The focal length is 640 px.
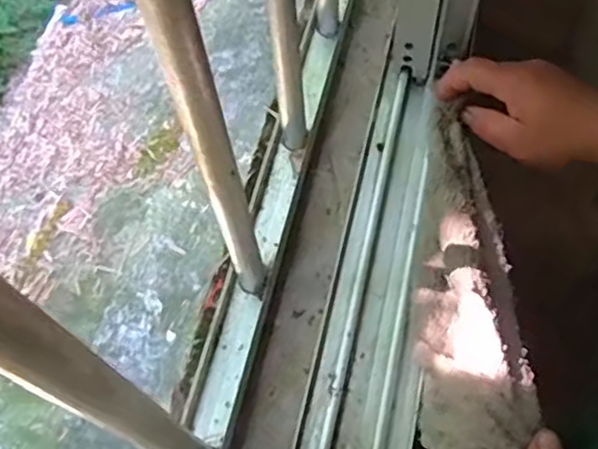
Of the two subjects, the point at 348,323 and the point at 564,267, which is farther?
the point at 564,267

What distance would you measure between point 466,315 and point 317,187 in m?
0.196

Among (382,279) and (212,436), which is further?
(382,279)

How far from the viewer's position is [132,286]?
2.493 metres

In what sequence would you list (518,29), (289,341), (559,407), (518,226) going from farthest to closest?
(518,29)
(518,226)
(559,407)
(289,341)

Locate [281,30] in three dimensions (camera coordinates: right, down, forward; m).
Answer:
(-0.010, -0.119, 0.398)

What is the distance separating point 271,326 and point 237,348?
34mm

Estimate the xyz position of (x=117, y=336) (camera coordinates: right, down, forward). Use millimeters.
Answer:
(-630, 394, 2381)

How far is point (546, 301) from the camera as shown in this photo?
151.3 cm

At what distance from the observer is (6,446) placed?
2.372 metres

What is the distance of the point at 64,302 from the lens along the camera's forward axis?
2632mm

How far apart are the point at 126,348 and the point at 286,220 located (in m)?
1.958

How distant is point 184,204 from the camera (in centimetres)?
260.5

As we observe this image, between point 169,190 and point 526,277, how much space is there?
63.73 inches

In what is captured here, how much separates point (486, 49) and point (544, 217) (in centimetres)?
110.5

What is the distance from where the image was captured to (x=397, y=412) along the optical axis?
16.61 inches

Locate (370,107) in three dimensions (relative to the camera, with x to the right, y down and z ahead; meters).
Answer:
(0.062, -0.100, 0.548)

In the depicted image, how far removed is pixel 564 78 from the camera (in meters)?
0.439

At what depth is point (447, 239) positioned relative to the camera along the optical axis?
0.406 m

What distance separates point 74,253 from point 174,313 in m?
0.741

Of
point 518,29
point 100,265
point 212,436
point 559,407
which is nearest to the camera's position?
point 212,436

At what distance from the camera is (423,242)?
445 millimetres

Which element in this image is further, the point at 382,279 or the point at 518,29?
the point at 518,29
